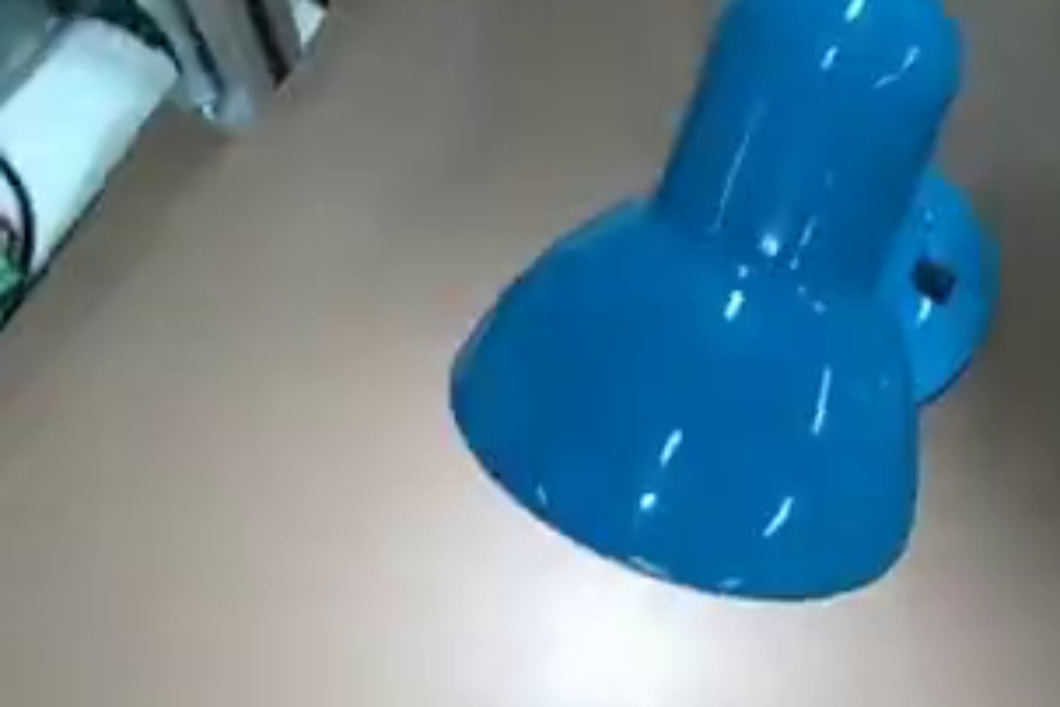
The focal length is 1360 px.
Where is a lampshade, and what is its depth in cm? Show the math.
Position in the image: (746, 337)
Opposite edges: (601, 552), (946, 111)
Apparent size = sqrt((946 - 601)**2 + (552 - 111)**2) = 560 px
True size ~ 11.7 cm
Distance from the camera = focal length * true size / apparent size = 1360 * 11.7 / 560 = 28.4 cm
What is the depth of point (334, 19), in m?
0.62
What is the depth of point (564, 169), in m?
0.61
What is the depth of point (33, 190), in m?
0.59
